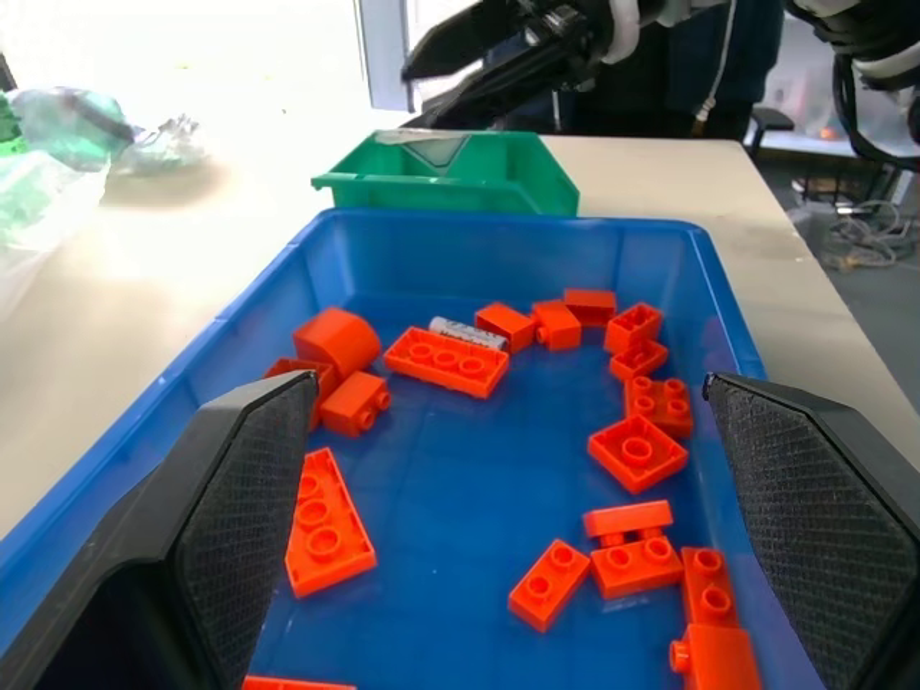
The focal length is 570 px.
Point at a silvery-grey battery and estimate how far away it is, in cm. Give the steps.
Position in the image: (446, 327)
Edge pixels: (429, 322), (507, 344)
Size in pixels = sqrt((507 - 429)^2 + (344 - 322)^2) = 81 px
True size: about 4.7 cm
Distance from the camera = focal length * true size / size in pixels = 570 * 4.7 / 81 = 33.1 cm
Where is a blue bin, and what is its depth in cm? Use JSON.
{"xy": [465, 485], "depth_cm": 24.8}
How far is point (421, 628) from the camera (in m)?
0.198
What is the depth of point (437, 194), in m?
0.355
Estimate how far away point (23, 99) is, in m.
0.584
